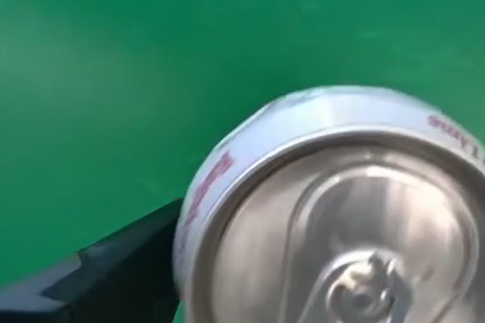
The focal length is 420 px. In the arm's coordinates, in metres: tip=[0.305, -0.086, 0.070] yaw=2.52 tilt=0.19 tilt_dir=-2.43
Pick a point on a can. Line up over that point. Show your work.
Can: pixel (356, 255)
Where the gripper would land: (339, 217)
Offset right in the image ≈ -0.001 m
Offset up in the image ≈ 0.005 m (measured in the arm's xy plane; from this camera angle, the point appears below the landing spot)
Image right, in the arm's axes = (cos(yaw), sin(yaw)) = (cos(2.52), sin(2.52)) = (-0.813, 0.582)
Image up, in the arm's axes = (-sin(yaw), cos(yaw)) = (-0.582, -0.813)
Move = offset right × image right + offset up × image up = -0.001 × (-0.813, 0.582) + 0.005 × (-0.582, -0.813) = (-0.002, -0.005) m
Target = tip + move = (0.305, -0.086) + (-0.002, -0.005) = (0.303, -0.091) m
Length of the move = √((-0.002)² + (-0.005)²) = 0.005 m
Lined up already (within 0.02 m)? 0.005 < 0.02, so yes
